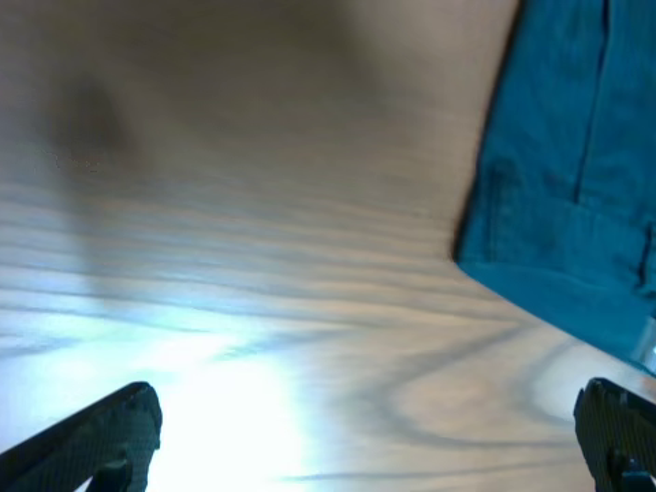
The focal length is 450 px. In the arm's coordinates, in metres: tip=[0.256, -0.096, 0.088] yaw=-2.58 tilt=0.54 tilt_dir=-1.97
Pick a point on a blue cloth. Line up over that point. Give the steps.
Blue cloth: pixel (634, 211)
Going straight down, the gripper lands at: (261, 293)
Offset right in the image ≈ 0.229 m
Offset up in the image ≈ 0.030 m
Image right, in the arm's axes = (cos(yaw), sin(yaw)) = (cos(-2.58), sin(-2.58)) = (-0.846, -0.533)
Image up, in the arm's axes = (-sin(yaw), cos(yaw)) = (0.533, -0.846)
Move = offset right × image right + offset up × image up = 0.229 × (-0.846, -0.533) + 0.030 × (0.533, -0.846) = (-0.178, -0.147) m
New position = tip + move = (0.256, -0.096) + (-0.178, -0.147) = (0.078, -0.243) m
Distance to move = √((-0.178)² + (-0.147)²) = 0.231 m
Lined up before the move (within 0.02 m)? 0.231 ≥ 0.02, so no
